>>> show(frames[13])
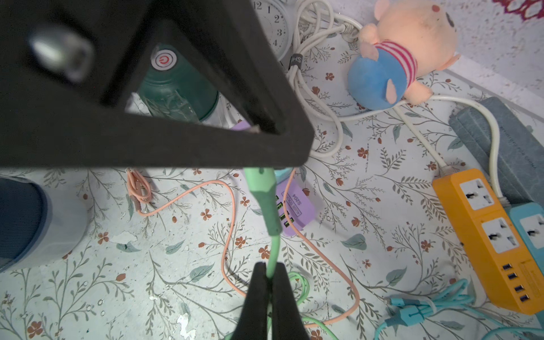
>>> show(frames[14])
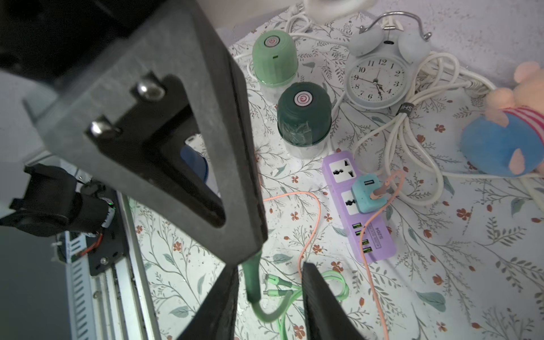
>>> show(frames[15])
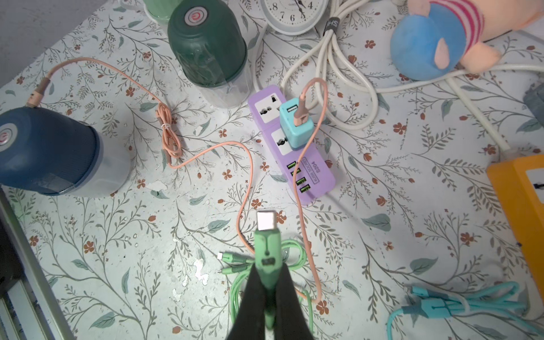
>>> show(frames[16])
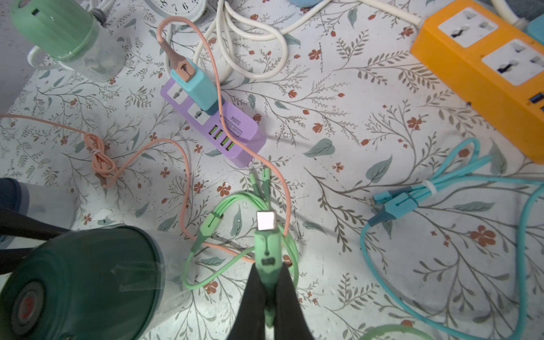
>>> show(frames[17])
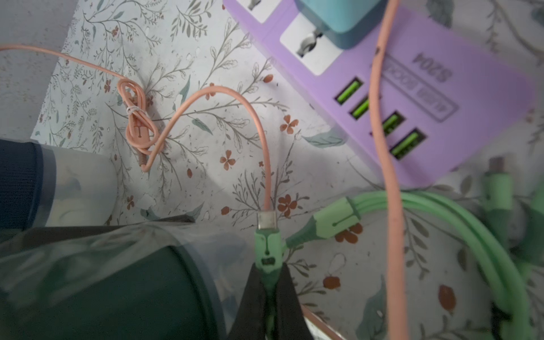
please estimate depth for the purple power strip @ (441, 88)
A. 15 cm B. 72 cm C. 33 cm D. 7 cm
D
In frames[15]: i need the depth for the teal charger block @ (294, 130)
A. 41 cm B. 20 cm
B
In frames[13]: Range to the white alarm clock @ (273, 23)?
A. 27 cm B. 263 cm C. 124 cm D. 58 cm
A
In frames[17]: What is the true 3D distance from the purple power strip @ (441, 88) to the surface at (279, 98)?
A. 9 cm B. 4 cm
A
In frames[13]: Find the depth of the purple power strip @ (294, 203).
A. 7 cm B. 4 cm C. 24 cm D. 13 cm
C
